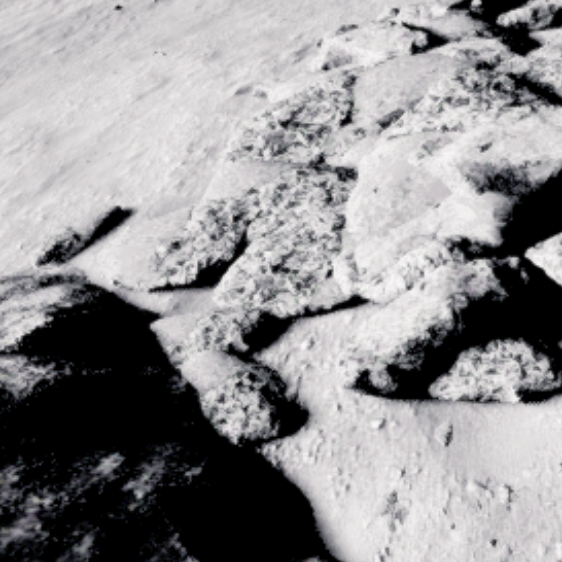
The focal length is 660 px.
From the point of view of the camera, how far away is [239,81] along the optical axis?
32.1ft

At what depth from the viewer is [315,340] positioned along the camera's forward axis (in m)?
4.82

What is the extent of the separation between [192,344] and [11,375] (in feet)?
4.00

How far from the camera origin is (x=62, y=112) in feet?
37.3

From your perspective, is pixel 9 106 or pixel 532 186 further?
pixel 9 106

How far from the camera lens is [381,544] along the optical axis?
345 cm

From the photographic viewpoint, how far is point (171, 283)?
592 centimetres

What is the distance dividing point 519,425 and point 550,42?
574 cm

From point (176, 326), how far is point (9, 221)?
4.18m

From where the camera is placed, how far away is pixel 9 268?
24.3ft

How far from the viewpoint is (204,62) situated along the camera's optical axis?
36.7 ft

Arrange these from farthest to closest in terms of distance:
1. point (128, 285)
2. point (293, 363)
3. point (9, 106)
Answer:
point (9, 106) → point (128, 285) → point (293, 363)

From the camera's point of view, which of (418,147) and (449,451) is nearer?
(449,451)

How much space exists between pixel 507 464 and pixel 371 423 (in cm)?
87

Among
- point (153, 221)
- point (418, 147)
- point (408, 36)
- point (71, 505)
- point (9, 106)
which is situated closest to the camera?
point (71, 505)

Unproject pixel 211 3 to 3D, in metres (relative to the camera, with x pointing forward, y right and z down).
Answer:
(15.12, -1.58, -6.52)

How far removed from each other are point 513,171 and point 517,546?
112 inches

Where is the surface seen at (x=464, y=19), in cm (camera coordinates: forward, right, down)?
(814, 240, -342)

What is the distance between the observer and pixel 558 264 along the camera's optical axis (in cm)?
404

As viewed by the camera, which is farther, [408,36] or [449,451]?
[408,36]

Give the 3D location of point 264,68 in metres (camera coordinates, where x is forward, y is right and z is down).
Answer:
(9.95, -0.22, -3.28)

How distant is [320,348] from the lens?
473 centimetres

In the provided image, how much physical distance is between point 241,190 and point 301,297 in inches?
69.2
